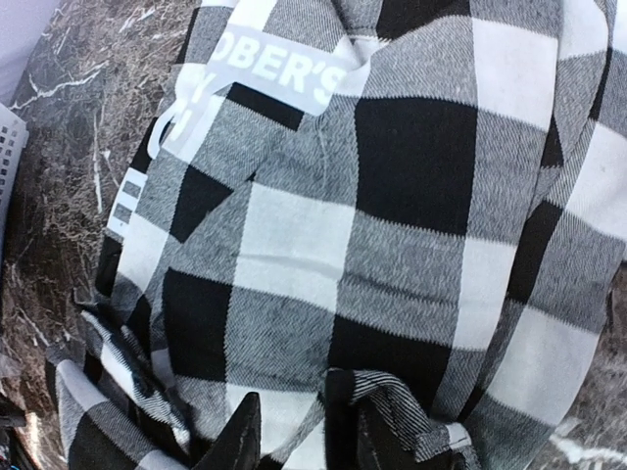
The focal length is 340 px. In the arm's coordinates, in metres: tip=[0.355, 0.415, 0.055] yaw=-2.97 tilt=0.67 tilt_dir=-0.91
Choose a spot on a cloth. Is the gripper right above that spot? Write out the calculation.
Cloth: at (404, 212)
Spot straight below the gripper: (322, 390)
Gap right in the picture ≈ 0.029 m
Gap up in the picture ≈ 0.060 m
Picture right, in the arm's axes = (cos(yaw), sin(yaw)) = (cos(-2.97), sin(-2.97)) = (-0.985, -0.171)
Picture up, in the arm's axes = (-sin(yaw), cos(yaw)) = (0.171, -0.985)
Move = gap right × picture right + gap up × picture up = 0.029 × (-0.985, -0.171) + 0.060 × (0.171, -0.985) = (-0.018, -0.064) m
New position = tip + move = (0.355, 0.415) + (-0.018, -0.064) = (0.337, 0.351) m
Length of the move = √((-0.018)² + (-0.064)²) = 0.066 m
Lined up (within 0.02 m)? 0.066 ≥ 0.02, so no
